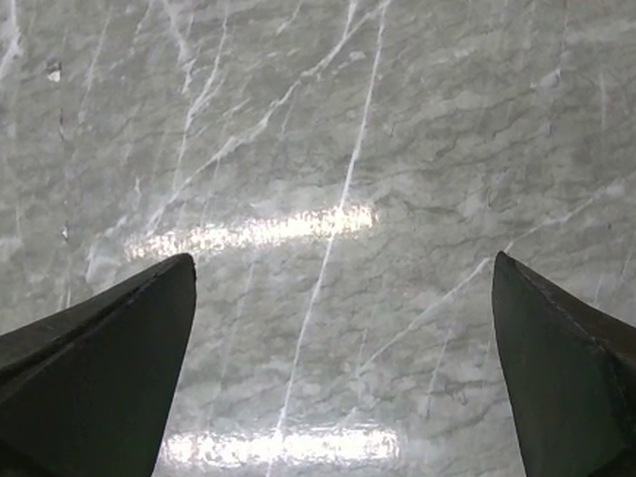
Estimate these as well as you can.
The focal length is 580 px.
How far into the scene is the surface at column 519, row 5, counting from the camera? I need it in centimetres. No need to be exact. Roughly 29 cm.
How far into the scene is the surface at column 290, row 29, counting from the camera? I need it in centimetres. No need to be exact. Roughly 33 cm.
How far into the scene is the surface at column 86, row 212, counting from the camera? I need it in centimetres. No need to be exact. Roughly 37 cm.
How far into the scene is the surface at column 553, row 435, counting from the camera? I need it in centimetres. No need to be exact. Roughly 10 cm.
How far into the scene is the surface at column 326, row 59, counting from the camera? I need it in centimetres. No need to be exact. Roughly 32 cm.
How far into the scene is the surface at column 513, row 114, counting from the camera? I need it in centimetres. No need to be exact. Roughly 29 cm.
